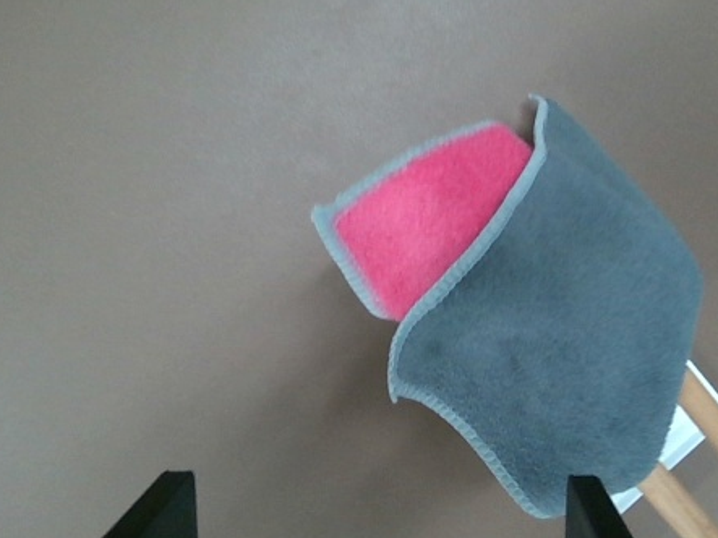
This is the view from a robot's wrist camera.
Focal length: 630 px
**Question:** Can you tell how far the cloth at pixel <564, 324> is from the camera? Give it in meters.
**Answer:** 0.232 metres

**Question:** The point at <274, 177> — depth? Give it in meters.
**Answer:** 0.357 metres

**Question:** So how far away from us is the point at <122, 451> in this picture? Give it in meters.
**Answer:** 0.375 metres

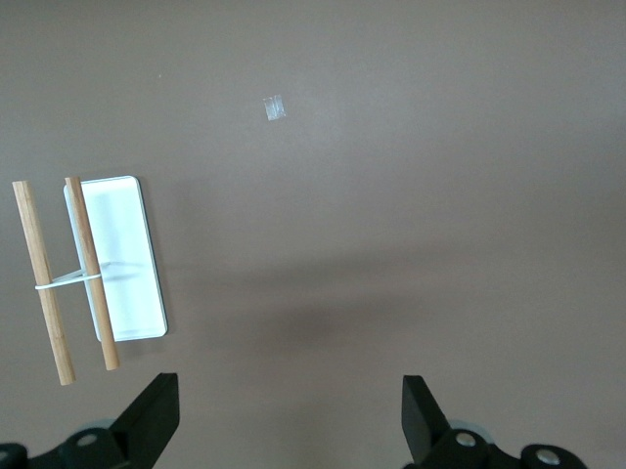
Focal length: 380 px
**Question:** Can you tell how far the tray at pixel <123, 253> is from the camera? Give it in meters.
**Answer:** 0.552 metres

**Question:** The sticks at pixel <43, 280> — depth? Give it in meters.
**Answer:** 0.422 metres

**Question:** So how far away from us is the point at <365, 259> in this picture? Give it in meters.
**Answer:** 0.550 metres

